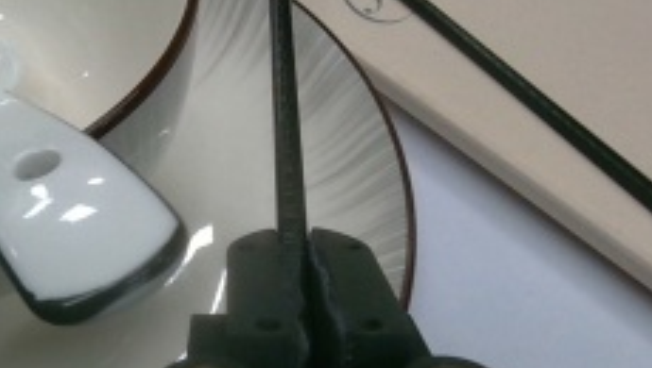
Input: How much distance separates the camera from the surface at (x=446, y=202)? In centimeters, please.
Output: 18.9 centimeters
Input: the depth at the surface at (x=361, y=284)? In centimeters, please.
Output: 8.9 centimeters
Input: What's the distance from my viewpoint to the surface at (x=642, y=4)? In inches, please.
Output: 10.4 inches
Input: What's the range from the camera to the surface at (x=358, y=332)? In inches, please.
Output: 3.0 inches
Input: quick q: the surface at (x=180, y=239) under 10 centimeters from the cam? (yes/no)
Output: yes
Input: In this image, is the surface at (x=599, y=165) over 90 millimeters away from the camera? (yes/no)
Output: yes
